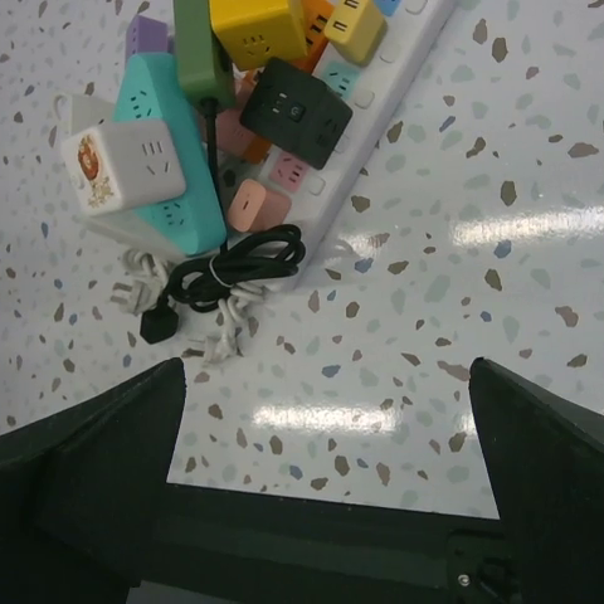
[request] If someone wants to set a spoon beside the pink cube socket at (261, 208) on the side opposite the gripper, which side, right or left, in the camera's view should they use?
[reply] left
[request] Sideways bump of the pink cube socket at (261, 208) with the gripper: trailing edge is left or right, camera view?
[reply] right
